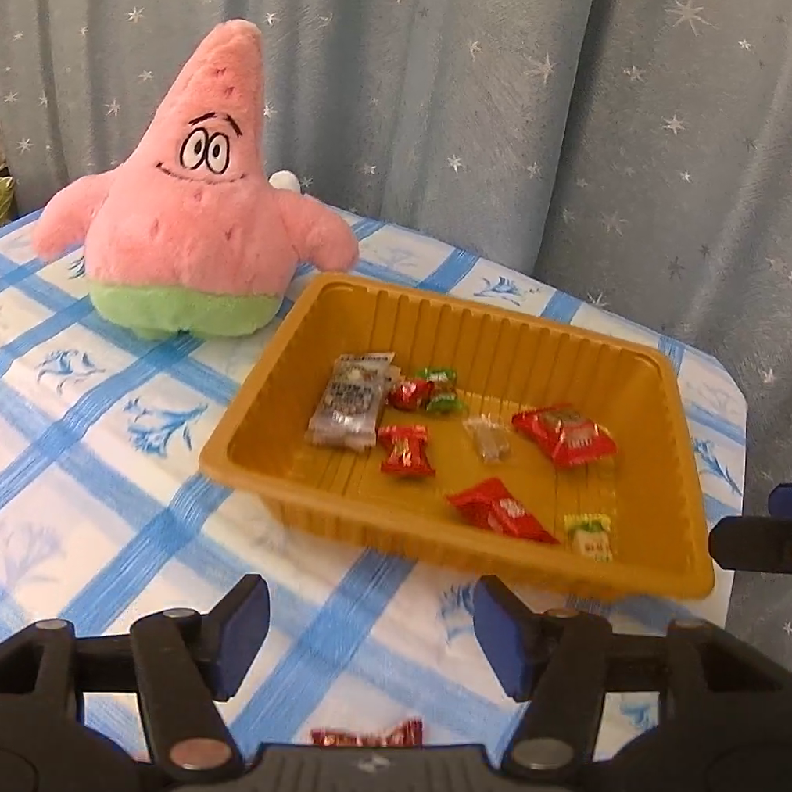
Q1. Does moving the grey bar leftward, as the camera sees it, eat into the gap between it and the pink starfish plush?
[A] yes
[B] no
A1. [A]

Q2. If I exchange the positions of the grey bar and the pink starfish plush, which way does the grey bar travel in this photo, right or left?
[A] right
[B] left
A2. [B]

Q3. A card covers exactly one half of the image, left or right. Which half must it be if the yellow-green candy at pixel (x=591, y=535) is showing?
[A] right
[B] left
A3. [B]

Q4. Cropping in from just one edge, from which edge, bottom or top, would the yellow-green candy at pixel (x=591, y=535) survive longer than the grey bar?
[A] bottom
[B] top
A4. [B]

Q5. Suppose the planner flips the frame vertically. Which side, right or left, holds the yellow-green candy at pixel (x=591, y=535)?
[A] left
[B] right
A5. [B]

